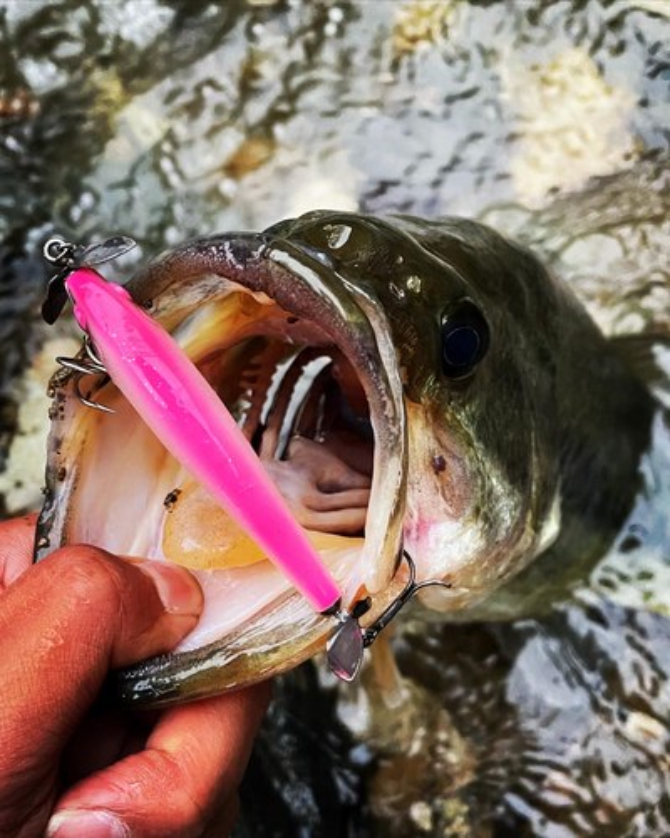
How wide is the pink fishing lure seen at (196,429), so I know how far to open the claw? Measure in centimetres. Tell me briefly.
The width across the pink fishing lure seen at (196,429) works out to 1.4 centimetres.
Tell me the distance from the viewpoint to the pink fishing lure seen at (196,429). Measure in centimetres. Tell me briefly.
Along the camera's viewing axis, the pink fishing lure seen at (196,429) is 23.6 centimetres out.
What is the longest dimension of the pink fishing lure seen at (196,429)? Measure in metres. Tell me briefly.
Judging from the image, the pink fishing lure seen at (196,429) is about 0.085 metres long.
